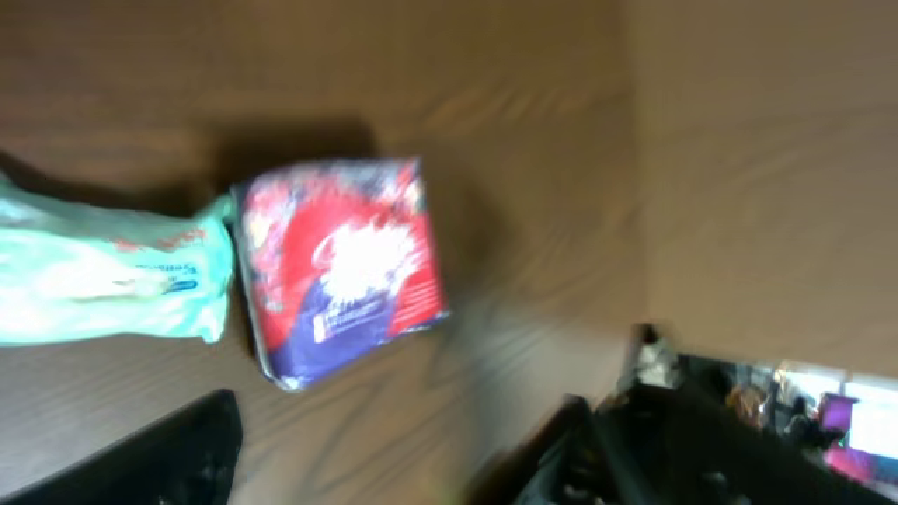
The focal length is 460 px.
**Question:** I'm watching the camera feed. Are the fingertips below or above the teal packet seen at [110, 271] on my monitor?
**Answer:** In the camera image, the fingertips are below the teal packet seen at [110, 271].

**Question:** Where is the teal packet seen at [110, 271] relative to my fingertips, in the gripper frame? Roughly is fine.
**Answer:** It's 15 cm to the left, 2 cm down and 10 cm forward.

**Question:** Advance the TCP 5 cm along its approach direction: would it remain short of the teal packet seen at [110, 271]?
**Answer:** yes

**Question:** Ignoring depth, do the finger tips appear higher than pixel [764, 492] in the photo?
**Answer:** Yes.

